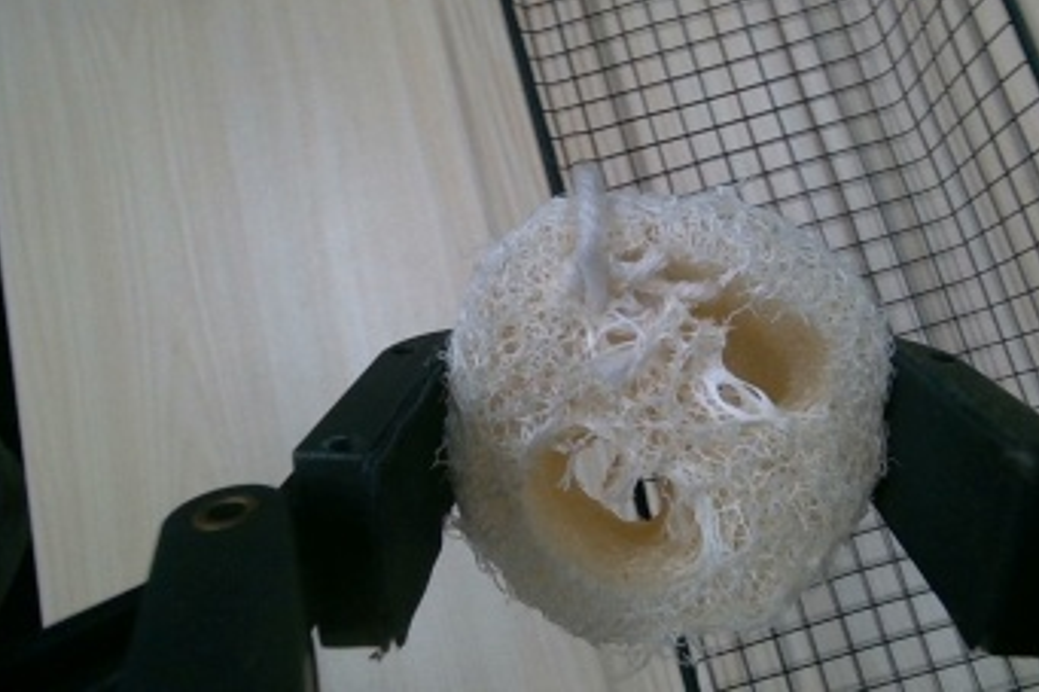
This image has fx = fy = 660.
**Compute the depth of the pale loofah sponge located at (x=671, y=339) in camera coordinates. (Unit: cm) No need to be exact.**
7 cm.

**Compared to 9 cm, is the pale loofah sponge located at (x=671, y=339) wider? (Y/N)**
N.

